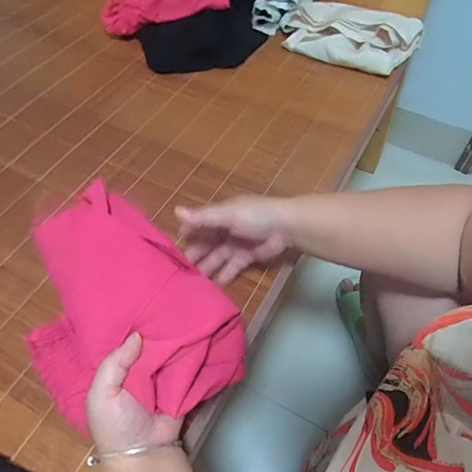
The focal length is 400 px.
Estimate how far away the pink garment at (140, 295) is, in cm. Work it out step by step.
Opposite edges: (88, 187), (86, 428)
True span ~ 21.7 cm
Span in the image = sqrt((88 - 86)**2 + (428 - 187)**2) = 241 px
Depth = focal length * true span / span in the image = 400 * 21.7 / 241 = 36.0 cm
